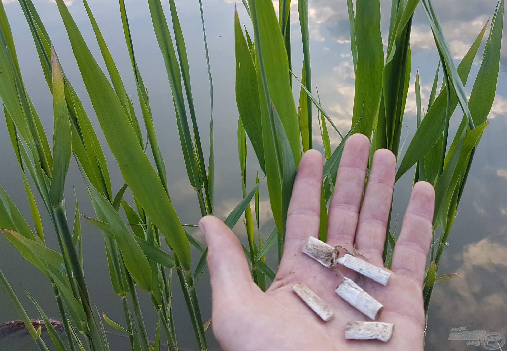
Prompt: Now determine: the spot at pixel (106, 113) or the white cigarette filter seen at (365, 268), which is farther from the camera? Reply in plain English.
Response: It's the white cigarette filter seen at (365, 268).

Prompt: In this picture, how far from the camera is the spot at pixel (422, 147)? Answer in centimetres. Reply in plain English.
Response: Around 25.2 centimetres.

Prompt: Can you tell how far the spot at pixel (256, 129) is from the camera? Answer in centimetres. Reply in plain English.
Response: I'd estimate 26.4 centimetres.

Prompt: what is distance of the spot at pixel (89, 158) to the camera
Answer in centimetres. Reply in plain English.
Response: Close to 26.5 centimetres.

